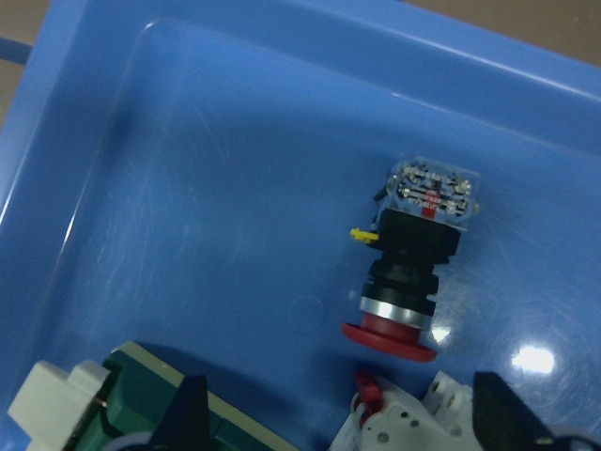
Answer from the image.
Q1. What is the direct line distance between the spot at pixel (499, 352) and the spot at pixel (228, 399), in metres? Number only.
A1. 0.122

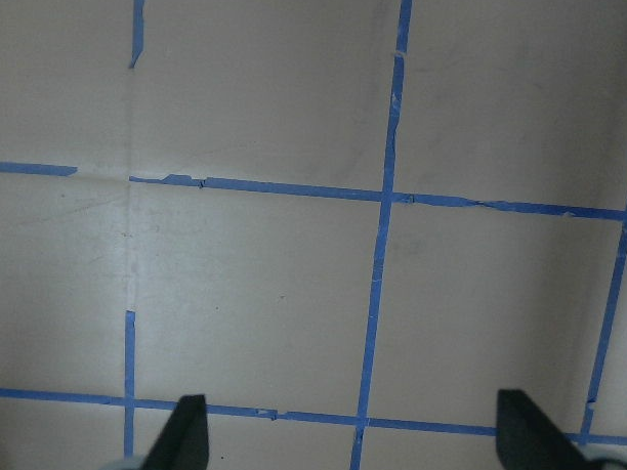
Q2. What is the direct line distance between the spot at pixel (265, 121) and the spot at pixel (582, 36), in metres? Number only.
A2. 0.300

